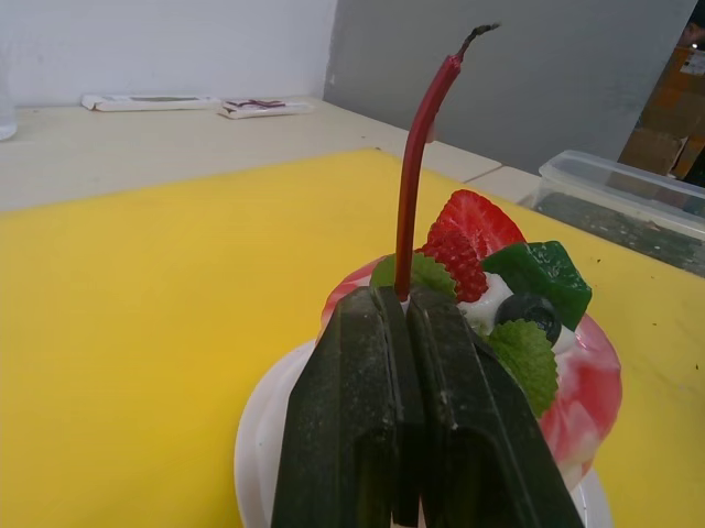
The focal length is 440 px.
Q1. Out of the cake at [517, 329] and the surface at [636, 253], which is closer in?
A) the surface at [636, 253]
B) the cake at [517, 329]
A1. B)

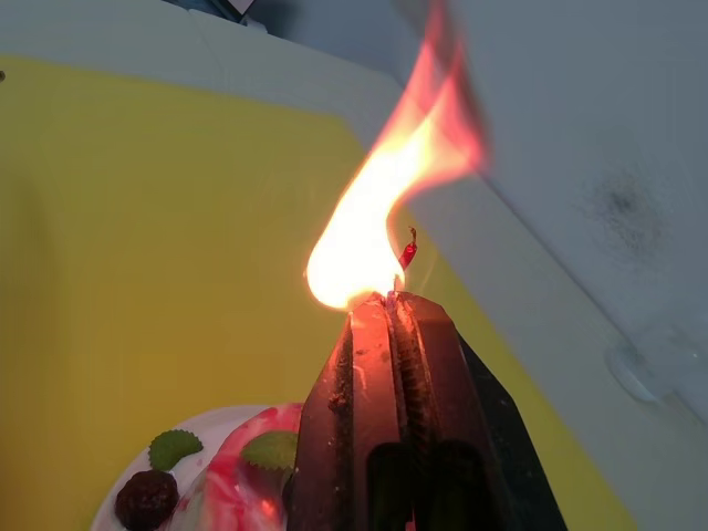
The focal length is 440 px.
Q2. Out of the surface at [469, 195] and the surface at [63, 336], which is closer in?
A) the surface at [63, 336]
B) the surface at [469, 195]
A2. A)

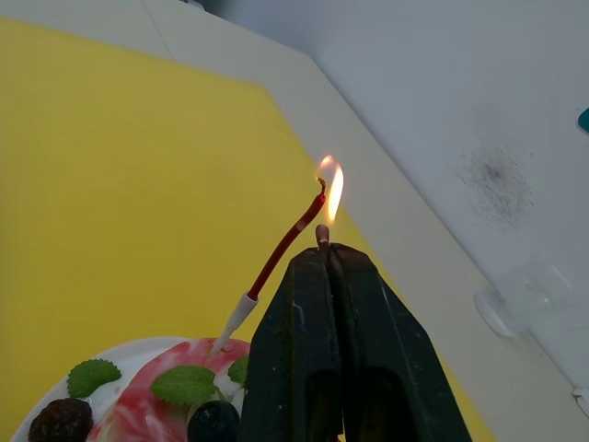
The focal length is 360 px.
Q3. Out of the surface at [399, 198] and the short dark match at [321, 235], which is closer in?
A) the short dark match at [321, 235]
B) the surface at [399, 198]
A3. A)

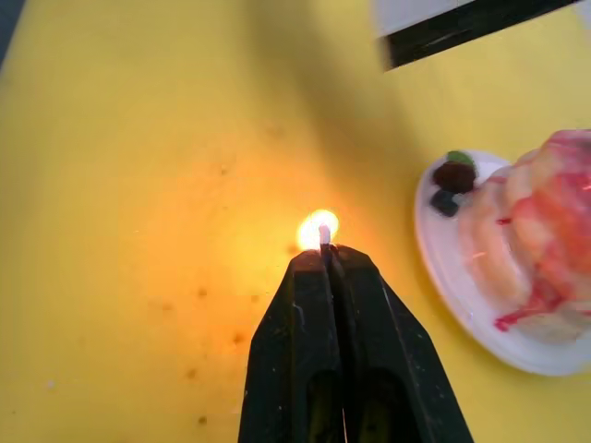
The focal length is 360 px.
Q4. Out of the surface at [325, 31] and the surface at [259, 187], which is closer in?
A) the surface at [259, 187]
B) the surface at [325, 31]
A4. A)

